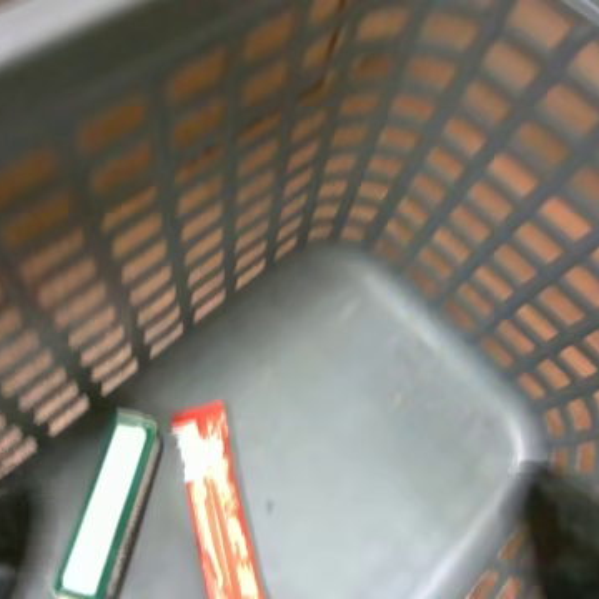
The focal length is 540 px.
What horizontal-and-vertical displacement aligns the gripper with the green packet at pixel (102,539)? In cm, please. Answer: 9.7 cm to the left and 17.2 cm down
